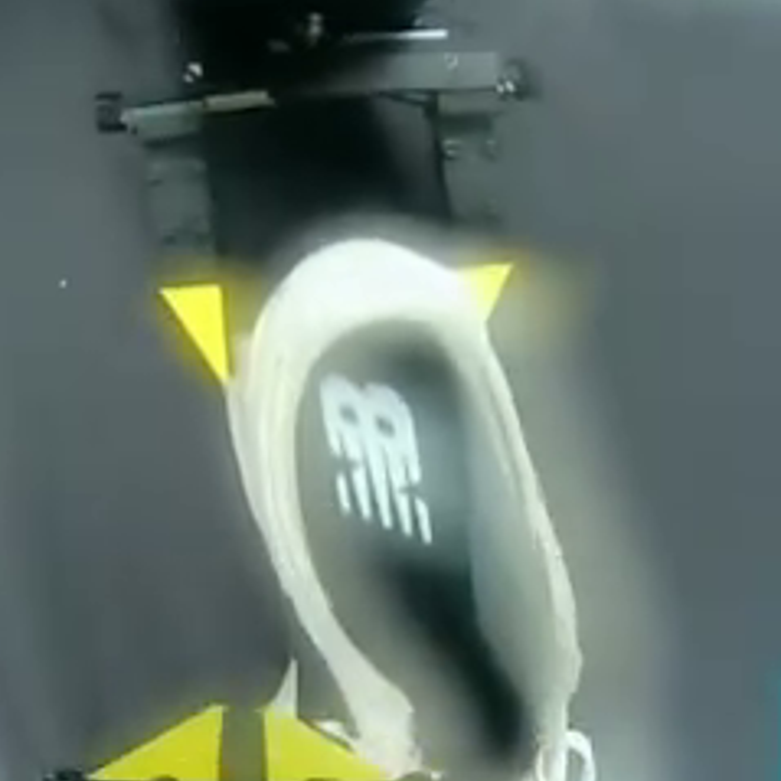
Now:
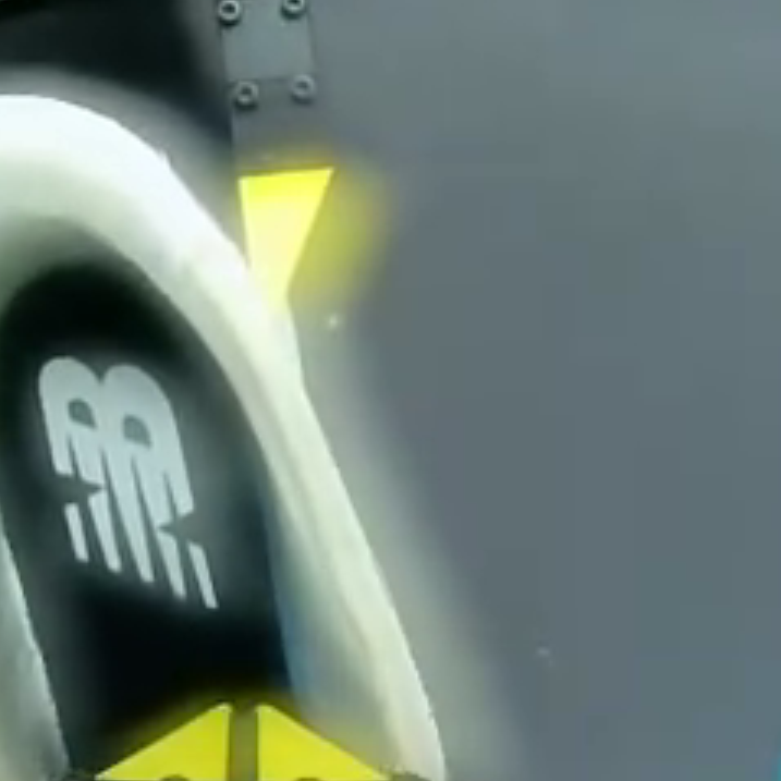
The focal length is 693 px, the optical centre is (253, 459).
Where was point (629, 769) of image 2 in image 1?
[672, 675]
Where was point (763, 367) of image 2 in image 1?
[774, 384]
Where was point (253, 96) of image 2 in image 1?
[466, 212]
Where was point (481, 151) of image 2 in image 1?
[584, 225]
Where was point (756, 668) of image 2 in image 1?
[764, 606]
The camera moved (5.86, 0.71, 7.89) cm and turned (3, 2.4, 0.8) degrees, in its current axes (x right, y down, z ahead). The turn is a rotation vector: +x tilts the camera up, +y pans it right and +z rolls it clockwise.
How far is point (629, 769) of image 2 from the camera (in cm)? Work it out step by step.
Same point in image 1: (672, 675)
Lens distortion: too large to triangulate
Depth ~ 19.5 cm
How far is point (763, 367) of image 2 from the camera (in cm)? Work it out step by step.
Same point in image 1: (774, 384)
Lens distortion: too large to triangulate
Depth ~ 19.7 cm
